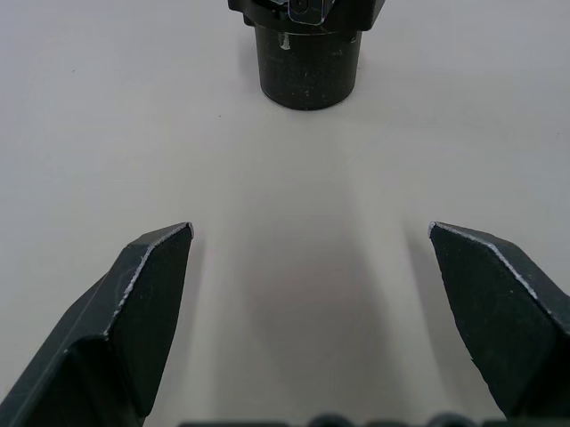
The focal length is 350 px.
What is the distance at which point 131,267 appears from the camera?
0.225 ft

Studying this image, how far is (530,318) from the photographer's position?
62mm

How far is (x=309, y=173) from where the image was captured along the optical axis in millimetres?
148

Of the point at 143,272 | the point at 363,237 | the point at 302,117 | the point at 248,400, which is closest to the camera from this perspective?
the point at 143,272

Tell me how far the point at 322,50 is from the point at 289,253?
0.085m

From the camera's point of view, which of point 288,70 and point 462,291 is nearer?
point 462,291

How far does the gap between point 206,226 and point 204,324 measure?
0.038 metres

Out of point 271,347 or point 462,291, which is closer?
point 462,291

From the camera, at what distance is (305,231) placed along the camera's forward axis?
131mm

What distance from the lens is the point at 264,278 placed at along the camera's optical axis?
4.78 inches

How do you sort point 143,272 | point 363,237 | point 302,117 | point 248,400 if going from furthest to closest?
point 302,117
point 363,237
point 248,400
point 143,272

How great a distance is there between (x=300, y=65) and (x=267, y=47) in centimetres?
1.7

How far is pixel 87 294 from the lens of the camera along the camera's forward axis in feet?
0.216

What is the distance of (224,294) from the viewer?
0.119 m

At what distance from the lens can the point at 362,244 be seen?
12.7 centimetres

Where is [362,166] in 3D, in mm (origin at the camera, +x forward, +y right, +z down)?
(147, 33, -19)

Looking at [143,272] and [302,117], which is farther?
[302,117]

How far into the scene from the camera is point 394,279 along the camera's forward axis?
0.388 feet

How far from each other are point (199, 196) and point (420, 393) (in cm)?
10.6

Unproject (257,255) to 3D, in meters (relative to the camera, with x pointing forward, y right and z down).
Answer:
(0.127, -0.010, 0.016)

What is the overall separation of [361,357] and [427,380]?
0.064ft

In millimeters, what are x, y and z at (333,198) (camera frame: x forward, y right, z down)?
(139, 20, -6)
